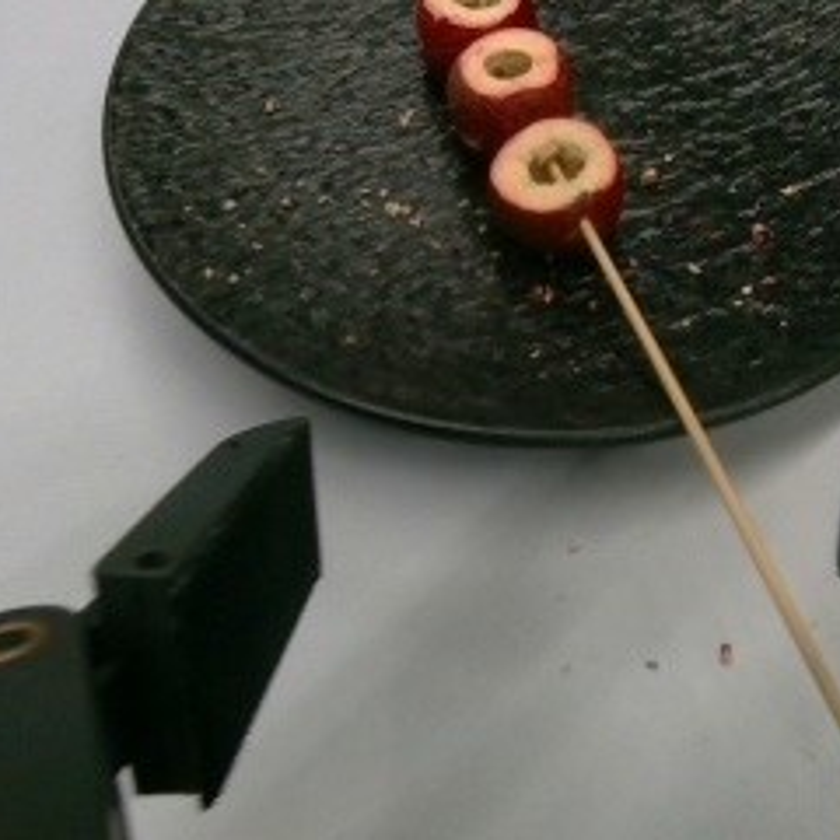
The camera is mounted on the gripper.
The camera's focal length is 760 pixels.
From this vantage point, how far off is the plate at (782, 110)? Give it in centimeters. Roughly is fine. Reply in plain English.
The plate at (782, 110) is at a depth of 19 cm.
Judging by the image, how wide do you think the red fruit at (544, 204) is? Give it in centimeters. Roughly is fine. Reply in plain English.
The estimated width of the red fruit at (544, 204) is 3 cm.
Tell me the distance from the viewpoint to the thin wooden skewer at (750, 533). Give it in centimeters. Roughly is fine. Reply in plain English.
The thin wooden skewer at (750, 533) lies at roughly 15 cm from the camera.
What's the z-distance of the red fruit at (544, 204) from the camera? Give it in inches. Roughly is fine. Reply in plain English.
The camera sees the red fruit at (544, 204) at a depth of 6 in.
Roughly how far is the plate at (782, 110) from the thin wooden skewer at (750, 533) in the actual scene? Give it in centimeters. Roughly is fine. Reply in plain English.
The vector from the plate at (782, 110) to the thin wooden skewer at (750, 533) has a length of 11 cm.
